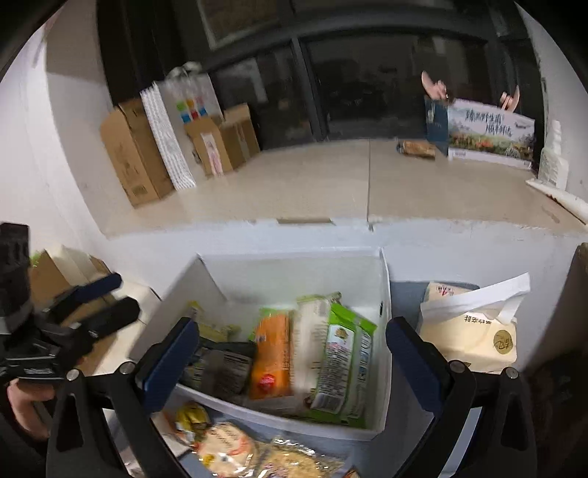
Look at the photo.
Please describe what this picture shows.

A white bin of packaged goods sits below a ledge holding cardboard boxes and other items, with dark gripper jaws in the foreground and more packages around the bin.

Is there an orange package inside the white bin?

Yes, there is.

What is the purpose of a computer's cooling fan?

A cooling fan moves air through the computer to carry heat away from its components.

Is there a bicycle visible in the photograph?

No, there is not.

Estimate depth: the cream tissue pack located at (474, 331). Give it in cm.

17.3 centimetres

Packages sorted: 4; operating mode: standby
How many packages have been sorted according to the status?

The status records 4 packages sorted.

